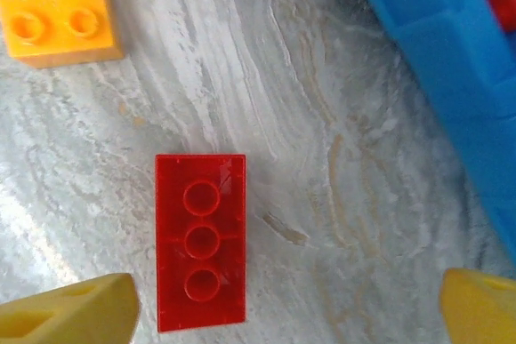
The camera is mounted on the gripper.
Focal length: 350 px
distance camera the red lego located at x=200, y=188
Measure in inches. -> Approx. 5 inches.
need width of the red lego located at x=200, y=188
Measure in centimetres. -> Approx. 3 centimetres.
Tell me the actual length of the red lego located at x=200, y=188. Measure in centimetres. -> Approx. 6 centimetres.
